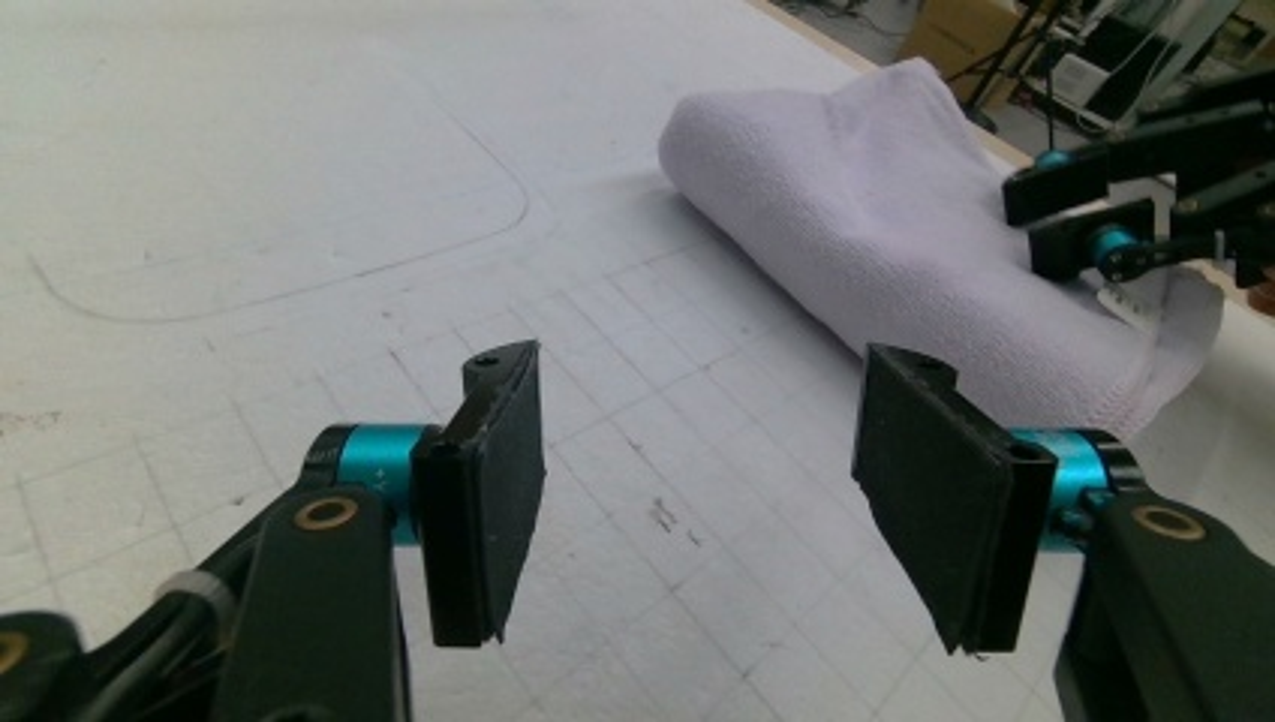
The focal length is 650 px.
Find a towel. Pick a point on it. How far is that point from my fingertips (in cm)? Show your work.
Where the fingertips would meet: at (697, 397), depth ≈ 11.2 cm
Towel: at (885, 212), depth ≈ 25.1 cm
Forward = object depth - fingertip depth = 25.1 - 11.2 = 13.9 cm
Right of the fingertips ≈ 8.6 cm
Down from the fingertips ≈ -6.3 cm
Total distance = √(forward² + right² + down²) = √(13.9² + 8.6² + (-6.3)²) = 17.5 cm
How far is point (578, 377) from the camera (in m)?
0.188
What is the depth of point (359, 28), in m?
0.304
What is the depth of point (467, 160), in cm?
25.1
